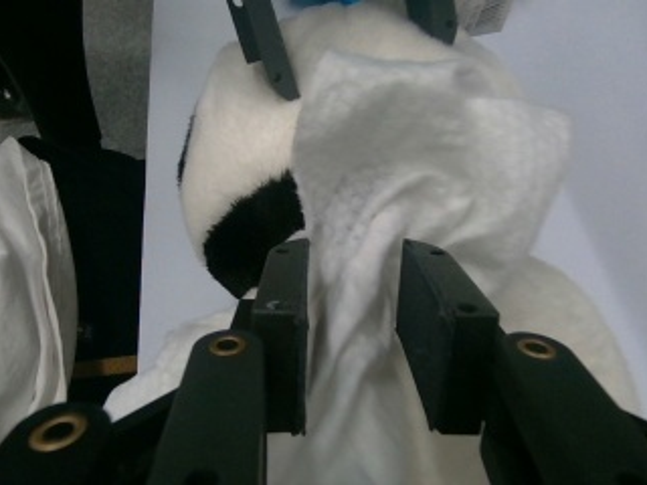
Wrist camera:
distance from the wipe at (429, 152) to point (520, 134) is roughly 1.9cm
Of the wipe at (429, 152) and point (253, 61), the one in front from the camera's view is the wipe at (429, 152).
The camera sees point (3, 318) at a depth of 25.2cm.
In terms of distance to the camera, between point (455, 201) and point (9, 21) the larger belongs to point (9, 21).
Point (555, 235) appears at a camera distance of 25.6cm.
